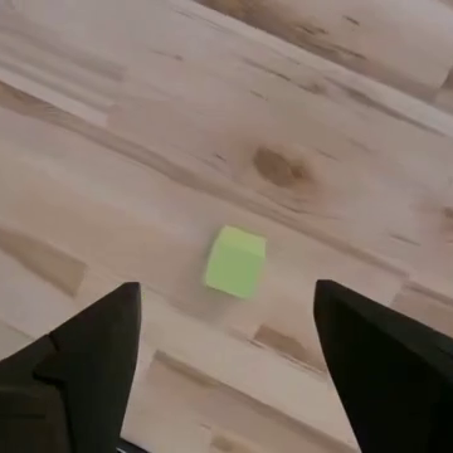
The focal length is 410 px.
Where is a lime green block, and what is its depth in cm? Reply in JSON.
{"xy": [234, 266], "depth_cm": 23.7}
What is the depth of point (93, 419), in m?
0.071
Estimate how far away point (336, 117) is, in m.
0.231
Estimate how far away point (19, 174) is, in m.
0.287
